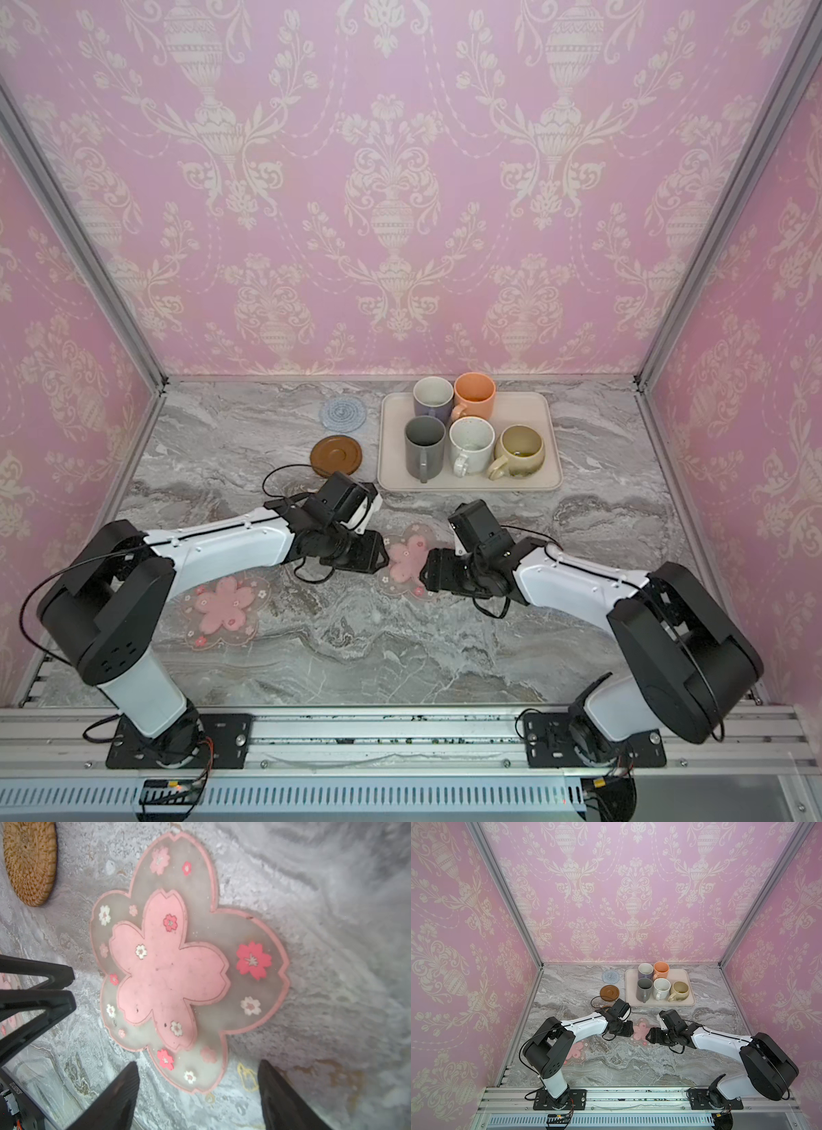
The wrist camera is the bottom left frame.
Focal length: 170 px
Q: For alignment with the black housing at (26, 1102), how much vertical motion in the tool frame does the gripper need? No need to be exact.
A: 23 cm down in the wrist view.
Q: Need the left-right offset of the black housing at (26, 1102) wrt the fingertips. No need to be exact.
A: About 29 cm left, I think.
